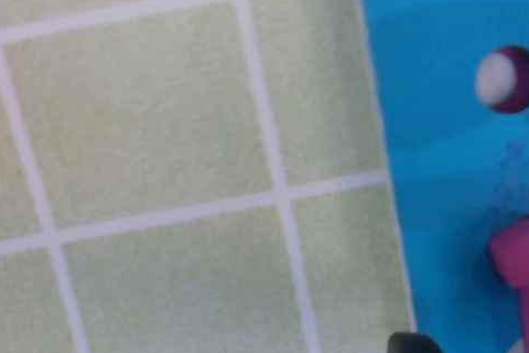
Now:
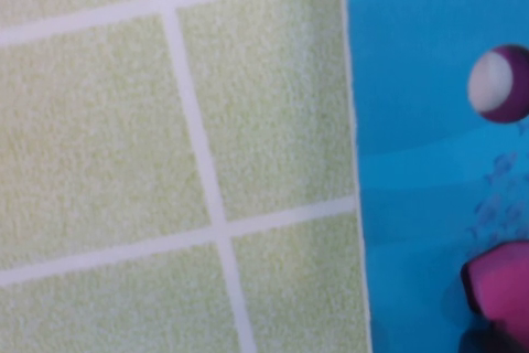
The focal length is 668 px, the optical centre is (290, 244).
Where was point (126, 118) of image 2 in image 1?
[201, 92]
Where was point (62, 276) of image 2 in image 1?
[141, 232]
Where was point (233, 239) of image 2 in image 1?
[292, 202]
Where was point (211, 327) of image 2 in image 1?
[270, 280]
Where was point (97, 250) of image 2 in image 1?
[172, 210]
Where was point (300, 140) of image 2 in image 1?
[355, 113]
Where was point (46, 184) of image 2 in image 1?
[130, 150]
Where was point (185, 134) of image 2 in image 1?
[253, 106]
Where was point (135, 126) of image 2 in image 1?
[209, 99]
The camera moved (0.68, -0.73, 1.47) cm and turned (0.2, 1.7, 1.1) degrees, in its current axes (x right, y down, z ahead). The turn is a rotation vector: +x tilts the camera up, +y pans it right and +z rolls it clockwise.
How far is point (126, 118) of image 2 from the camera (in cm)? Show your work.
Same point in image 1: (201, 92)
Lens distortion: small
Without the rotation = (201, 92) rotated by (-0.2, -1.7, -1.1) degrees = (178, 96)
Shift in x = 178 - 126 = 52 px
Pixels from centre = 178 - 290 = -112 px
Depth = (focal length * move right - pixels from centre * move ahead) / shift = (668 * 0.68 - (-112) * 1.47) / 52 = (454.24 - (-164.64)) / 52 = 618.88 / 52 = 11.9 cm
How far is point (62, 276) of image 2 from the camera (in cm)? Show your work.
Same point in image 1: (141, 232)
Lens distortion: small
Without the rotation = (141, 232) rotated by (-0.2, -1.7, -1.1) degrees = (120, 237)
Shift in x = 120 - 62 = 58 px
Pixels from centre = 120 - 290 = -170 px
Depth = (focal length * move right - pixels from centre * move ahead) / shift = (668 * 0.68 - (-170) * 1.47) / 58 = (454.24 - (-249.9)) / 58 = 704.14 / 58 = 12.1 cm
